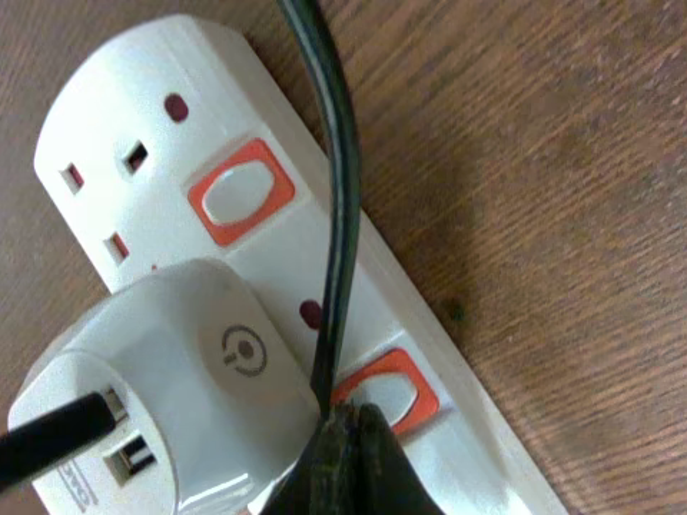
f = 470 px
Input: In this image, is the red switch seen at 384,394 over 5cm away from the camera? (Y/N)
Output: Y
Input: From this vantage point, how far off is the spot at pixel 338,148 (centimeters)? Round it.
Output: 8cm
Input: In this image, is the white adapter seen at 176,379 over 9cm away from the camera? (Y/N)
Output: N
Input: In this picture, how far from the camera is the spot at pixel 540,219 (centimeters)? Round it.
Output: 10cm
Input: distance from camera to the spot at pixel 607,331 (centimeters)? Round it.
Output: 10cm
